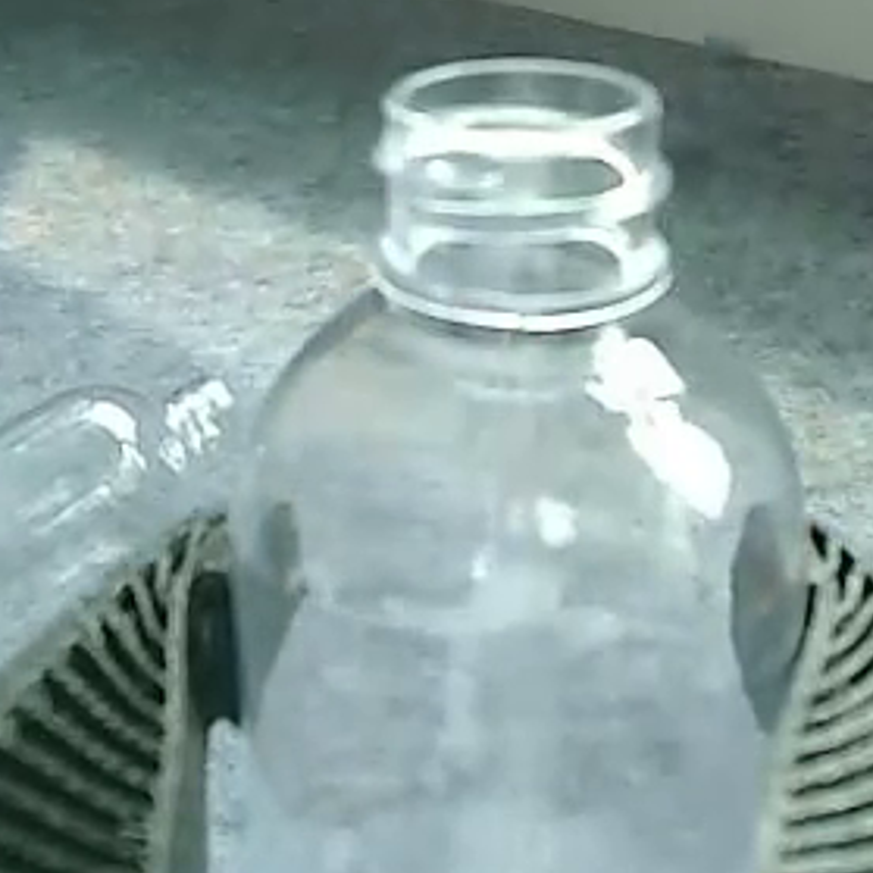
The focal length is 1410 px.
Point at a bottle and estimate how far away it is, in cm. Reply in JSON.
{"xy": [520, 592], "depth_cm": 9.6}
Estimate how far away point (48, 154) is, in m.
0.469
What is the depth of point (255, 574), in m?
0.108
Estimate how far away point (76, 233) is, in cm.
42.4
